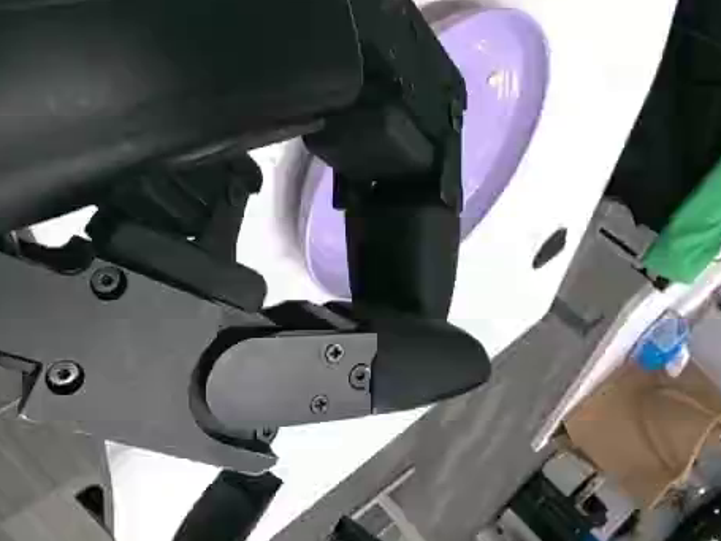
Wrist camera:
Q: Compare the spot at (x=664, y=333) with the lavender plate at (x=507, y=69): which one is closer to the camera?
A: The spot at (x=664, y=333) and the lavender plate at (x=507, y=69) differ in depth, and the closer of them is the lavender plate at (x=507, y=69).
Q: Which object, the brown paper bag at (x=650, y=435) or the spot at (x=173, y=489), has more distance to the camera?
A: Between the brown paper bag at (x=650, y=435) and the spot at (x=173, y=489), the object deeper in the scene is the brown paper bag at (x=650, y=435).
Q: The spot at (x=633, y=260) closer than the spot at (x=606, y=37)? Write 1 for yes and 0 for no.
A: 0
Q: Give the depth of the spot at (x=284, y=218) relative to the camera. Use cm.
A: In camera coordinates, the spot at (x=284, y=218) has a depth of 34.5 cm.
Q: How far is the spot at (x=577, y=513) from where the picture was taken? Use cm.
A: The spot at (x=577, y=513) has a depth from the camera of 482.5 cm.
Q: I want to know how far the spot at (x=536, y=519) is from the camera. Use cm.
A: The depth of the spot at (x=536, y=519) is 488.1 cm.
